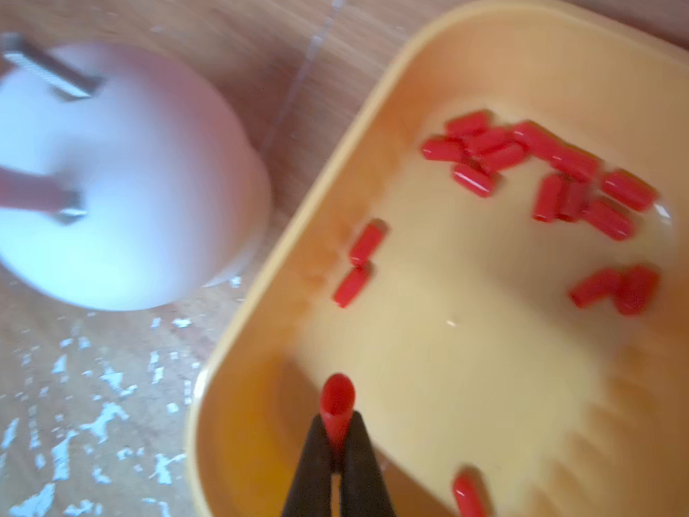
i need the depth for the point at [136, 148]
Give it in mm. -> About 126 millimeters
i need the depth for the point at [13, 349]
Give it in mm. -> About 258 millimeters
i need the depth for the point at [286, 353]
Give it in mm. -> About 208 millimeters
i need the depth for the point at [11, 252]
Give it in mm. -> About 129 millimeters
